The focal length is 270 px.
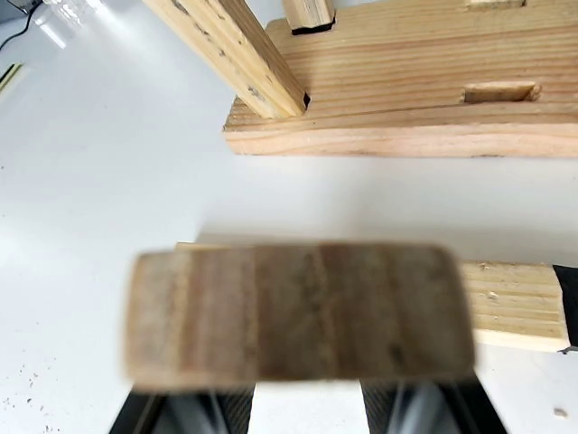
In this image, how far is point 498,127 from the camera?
0.161 metres

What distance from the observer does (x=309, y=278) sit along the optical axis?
0.064 metres

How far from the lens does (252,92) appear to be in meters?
0.183

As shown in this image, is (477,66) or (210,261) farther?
(477,66)

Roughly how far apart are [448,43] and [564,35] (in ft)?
0.228

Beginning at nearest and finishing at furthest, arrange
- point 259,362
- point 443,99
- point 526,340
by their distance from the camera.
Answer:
point 259,362 < point 526,340 < point 443,99

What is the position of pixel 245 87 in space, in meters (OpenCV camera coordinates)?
(-0.034, -0.096, 0.179)

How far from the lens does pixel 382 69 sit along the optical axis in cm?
20.3

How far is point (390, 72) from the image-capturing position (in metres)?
0.200

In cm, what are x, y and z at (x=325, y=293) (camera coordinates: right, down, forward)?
(0.7, 1.3, 6.2)

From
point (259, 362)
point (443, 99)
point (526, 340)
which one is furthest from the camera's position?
point (443, 99)

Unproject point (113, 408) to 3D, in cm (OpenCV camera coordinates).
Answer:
(-12.5, 11.8, 18.6)

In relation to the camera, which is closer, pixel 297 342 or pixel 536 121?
pixel 297 342

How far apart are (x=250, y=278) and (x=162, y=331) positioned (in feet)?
0.076

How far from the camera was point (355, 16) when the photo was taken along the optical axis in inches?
9.49

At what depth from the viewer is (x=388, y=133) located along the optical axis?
18.5 centimetres

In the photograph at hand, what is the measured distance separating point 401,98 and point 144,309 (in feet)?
0.643

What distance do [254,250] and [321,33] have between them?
0.841ft

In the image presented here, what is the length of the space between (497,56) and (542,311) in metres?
0.161

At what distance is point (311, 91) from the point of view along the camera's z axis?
0.216m

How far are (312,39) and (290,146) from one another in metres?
0.108

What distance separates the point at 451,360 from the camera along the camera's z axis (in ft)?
0.176

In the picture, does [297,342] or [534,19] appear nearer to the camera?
[297,342]
